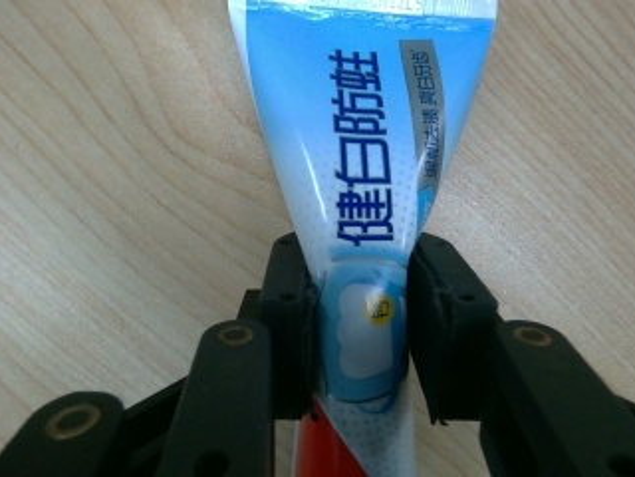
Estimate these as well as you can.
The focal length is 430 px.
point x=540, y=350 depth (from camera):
0.066 m.
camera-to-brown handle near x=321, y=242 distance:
No brown handle visible.
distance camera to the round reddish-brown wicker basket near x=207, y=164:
Can't see any round reddish-brown wicker basket.
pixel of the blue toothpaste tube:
x=370, y=150
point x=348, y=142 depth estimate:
0.081 m.
